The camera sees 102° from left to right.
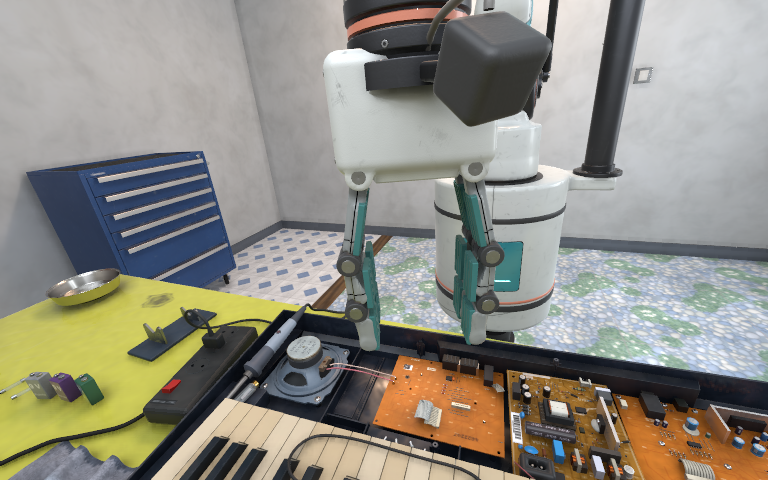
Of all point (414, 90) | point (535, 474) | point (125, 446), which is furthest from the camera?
point (125, 446)

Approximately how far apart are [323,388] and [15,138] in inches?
86.88

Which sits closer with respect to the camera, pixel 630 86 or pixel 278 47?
pixel 630 86

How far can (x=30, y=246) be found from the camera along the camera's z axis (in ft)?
5.415

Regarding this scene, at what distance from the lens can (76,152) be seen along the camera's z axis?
179.8cm

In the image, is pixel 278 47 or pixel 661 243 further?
pixel 278 47

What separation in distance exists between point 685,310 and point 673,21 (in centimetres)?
164.9

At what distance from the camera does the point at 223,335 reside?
0.581 metres

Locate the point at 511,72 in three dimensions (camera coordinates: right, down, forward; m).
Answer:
(0.036, -0.047, 0.089)

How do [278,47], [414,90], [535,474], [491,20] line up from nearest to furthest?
1. [491,20]
2. [414,90]
3. [535,474]
4. [278,47]

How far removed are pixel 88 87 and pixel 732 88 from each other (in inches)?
148.12

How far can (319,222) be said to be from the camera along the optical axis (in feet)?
10.776

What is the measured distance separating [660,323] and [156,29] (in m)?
3.560

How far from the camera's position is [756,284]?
1.845m

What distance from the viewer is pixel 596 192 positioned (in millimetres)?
2275

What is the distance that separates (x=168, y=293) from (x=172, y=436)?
52.4 centimetres

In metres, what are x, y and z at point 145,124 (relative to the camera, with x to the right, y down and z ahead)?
(-1.620, -0.784, 2.124)

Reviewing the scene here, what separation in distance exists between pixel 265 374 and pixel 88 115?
2.251 metres

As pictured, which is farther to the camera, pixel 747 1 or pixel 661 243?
pixel 661 243

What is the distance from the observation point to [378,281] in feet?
7.302

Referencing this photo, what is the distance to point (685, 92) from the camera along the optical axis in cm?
190.5

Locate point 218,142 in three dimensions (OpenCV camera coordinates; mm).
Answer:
(-1408, -829, 2661)

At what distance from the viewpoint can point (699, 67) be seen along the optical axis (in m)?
1.843
